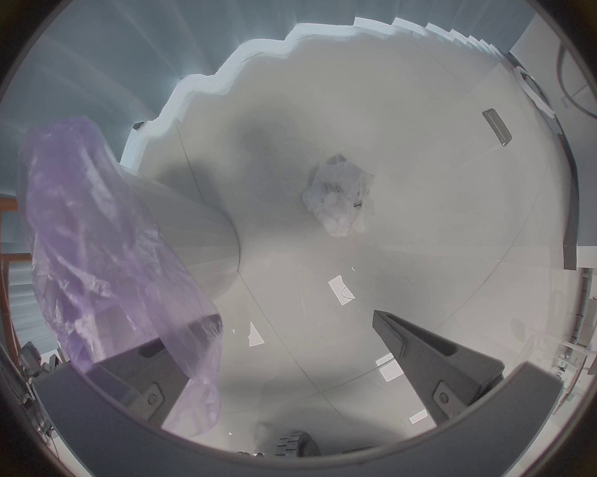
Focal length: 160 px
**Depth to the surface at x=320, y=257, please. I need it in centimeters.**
27.2

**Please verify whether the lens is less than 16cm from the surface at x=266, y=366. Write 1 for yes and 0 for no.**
0

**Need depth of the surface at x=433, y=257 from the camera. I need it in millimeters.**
251

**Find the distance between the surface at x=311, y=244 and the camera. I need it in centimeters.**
27.5

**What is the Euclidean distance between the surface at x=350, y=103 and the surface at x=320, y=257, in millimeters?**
321

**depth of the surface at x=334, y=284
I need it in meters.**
0.268

